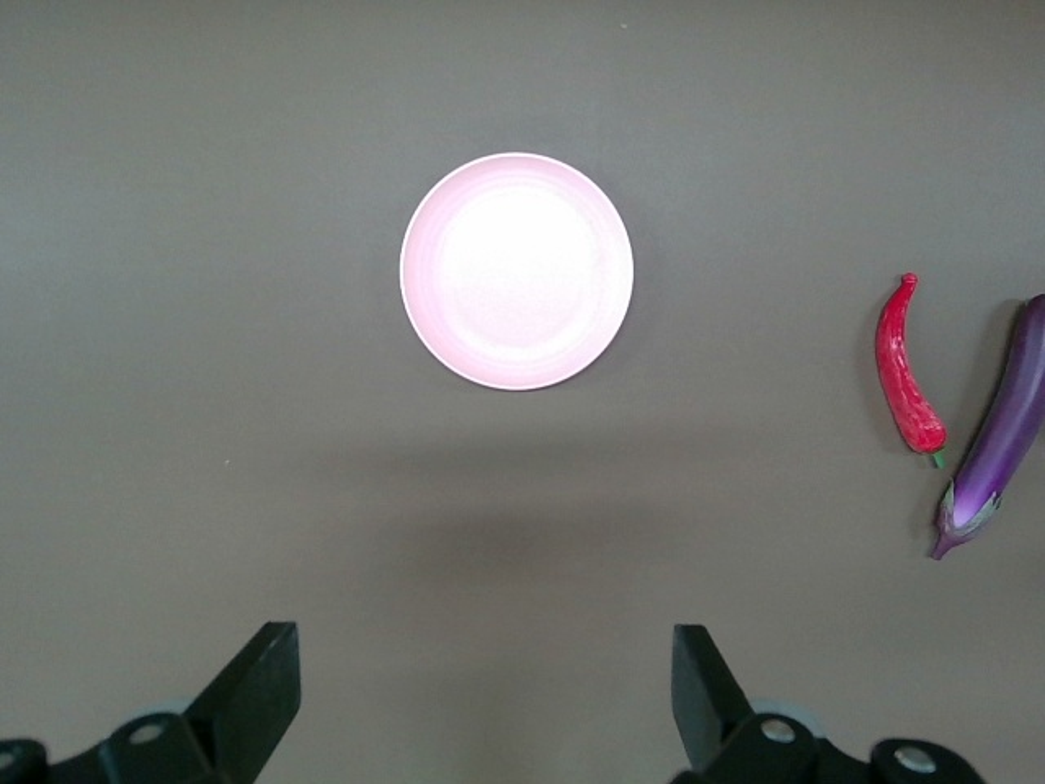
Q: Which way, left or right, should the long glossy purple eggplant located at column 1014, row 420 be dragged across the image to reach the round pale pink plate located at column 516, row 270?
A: left
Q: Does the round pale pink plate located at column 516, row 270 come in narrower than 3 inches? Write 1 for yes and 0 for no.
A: 0
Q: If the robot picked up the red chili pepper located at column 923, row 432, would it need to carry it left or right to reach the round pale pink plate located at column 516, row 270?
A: left
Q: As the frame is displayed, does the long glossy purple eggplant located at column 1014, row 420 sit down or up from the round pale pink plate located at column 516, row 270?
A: down
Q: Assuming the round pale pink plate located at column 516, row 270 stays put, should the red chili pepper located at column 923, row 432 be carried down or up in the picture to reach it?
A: up
